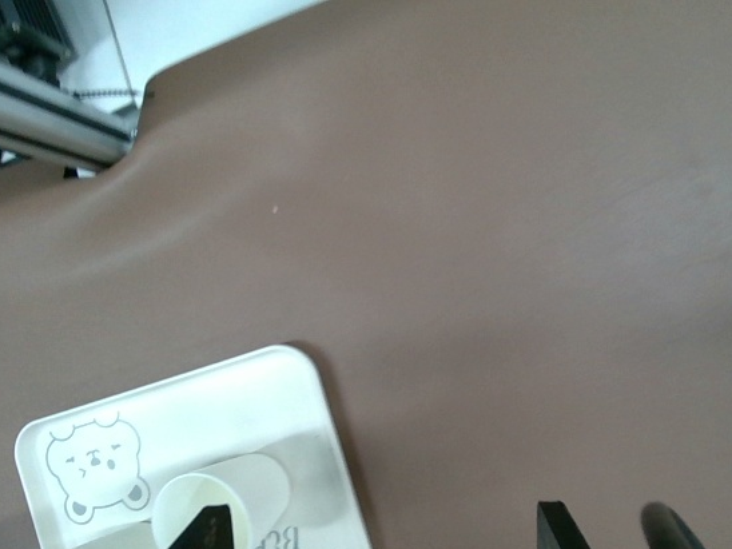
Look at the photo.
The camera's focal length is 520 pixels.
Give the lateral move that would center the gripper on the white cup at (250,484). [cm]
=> left 10.7
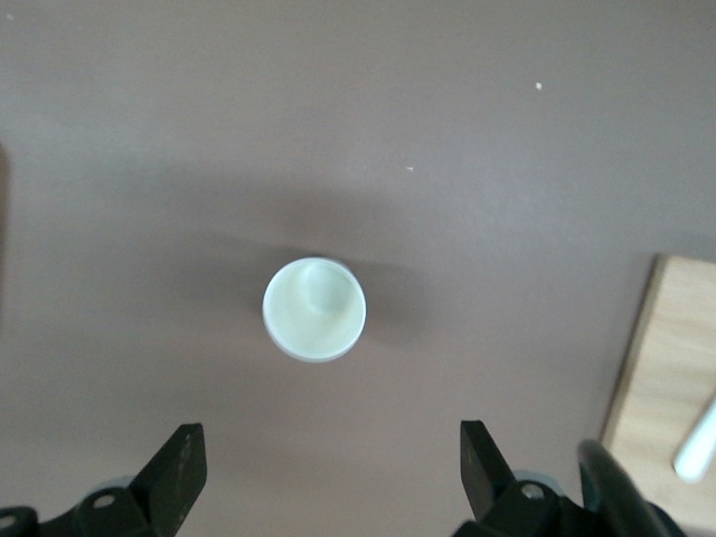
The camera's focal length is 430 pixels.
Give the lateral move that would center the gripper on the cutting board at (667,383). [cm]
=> right 28.3
